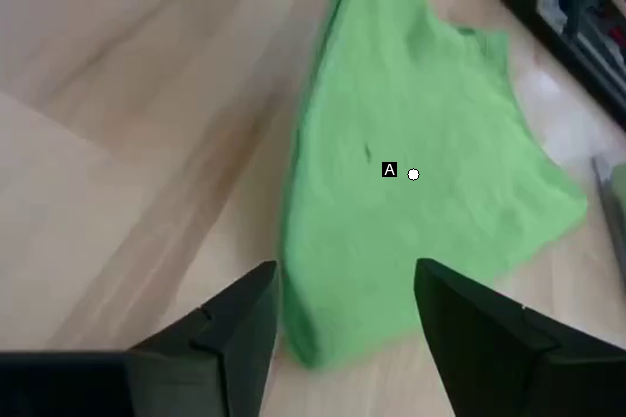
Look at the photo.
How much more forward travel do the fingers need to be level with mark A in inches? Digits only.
4.7

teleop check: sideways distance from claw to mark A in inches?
2.0 to the right

